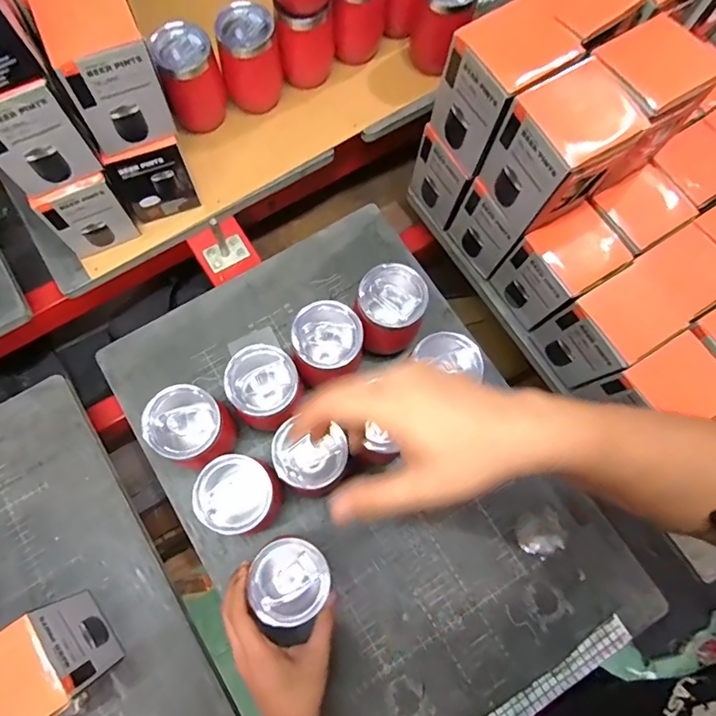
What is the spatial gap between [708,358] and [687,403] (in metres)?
0.06

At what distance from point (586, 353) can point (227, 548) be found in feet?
1.58

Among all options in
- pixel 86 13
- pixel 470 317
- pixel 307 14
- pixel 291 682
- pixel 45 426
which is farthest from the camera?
pixel 470 317

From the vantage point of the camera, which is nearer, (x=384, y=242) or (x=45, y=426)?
(x=45, y=426)

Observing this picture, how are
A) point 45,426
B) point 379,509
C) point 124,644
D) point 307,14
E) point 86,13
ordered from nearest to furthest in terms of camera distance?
point 379,509 → point 86,13 → point 124,644 → point 45,426 → point 307,14

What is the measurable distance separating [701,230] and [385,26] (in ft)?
1.79

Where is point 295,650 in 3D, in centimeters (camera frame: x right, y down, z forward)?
(-6.2, 28.9, 44.0)

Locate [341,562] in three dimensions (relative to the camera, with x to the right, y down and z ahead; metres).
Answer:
(-0.021, 0.245, 0.544)

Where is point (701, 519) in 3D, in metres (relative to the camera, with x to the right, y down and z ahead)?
(0.249, 0.119, 0.349)

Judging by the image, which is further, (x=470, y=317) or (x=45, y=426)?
(x=470, y=317)

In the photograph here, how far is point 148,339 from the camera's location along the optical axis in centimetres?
60.3

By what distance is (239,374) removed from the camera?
49.2cm

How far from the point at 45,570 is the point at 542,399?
580 millimetres

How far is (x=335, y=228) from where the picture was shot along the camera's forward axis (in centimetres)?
66.1

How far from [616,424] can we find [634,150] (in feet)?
1.15

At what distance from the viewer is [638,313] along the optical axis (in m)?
0.57

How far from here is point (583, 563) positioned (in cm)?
56.6

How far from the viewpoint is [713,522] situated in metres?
0.34

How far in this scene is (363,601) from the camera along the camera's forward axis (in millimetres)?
537

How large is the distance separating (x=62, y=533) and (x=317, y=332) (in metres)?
0.39

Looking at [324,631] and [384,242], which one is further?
[384,242]

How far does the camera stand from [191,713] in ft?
1.61

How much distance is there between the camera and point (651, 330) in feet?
1.83
